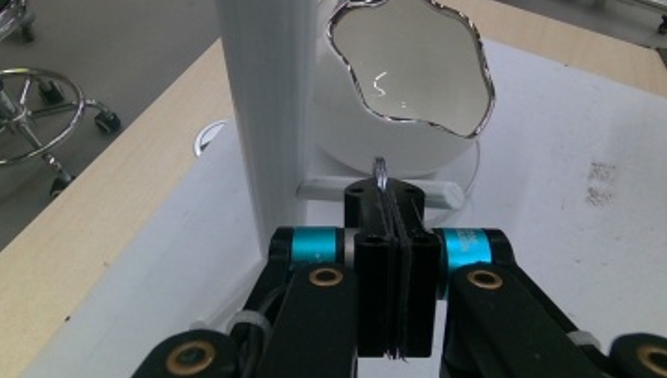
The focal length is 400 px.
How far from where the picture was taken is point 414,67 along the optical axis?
0.989 ft

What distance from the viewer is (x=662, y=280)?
0.900ft

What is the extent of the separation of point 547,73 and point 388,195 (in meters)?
0.368

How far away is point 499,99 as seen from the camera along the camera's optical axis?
36.8cm

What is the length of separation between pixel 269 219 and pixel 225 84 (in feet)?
0.929

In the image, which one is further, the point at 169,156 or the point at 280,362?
the point at 169,156

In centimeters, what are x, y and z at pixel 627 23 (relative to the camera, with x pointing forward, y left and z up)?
(168.9, -125.4, 70.9)

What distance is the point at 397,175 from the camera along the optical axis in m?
0.259

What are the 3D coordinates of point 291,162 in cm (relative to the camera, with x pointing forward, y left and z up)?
(11.5, 1.2, 0.8)

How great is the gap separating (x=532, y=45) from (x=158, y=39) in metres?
1.276

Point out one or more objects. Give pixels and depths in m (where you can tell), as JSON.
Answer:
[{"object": "white post", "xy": [264, 102], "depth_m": 0.094}, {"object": "thin ring", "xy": [382, 169]}]

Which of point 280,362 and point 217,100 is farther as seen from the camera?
point 217,100

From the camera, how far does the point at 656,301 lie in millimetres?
265

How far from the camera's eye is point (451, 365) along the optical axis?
2.93 inches

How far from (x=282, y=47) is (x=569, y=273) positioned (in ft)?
0.891

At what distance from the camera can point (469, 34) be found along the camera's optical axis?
27.9 centimetres

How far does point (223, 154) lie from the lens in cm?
30.5

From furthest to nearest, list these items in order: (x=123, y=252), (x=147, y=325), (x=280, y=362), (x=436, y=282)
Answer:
(x=123, y=252) > (x=147, y=325) > (x=436, y=282) > (x=280, y=362)
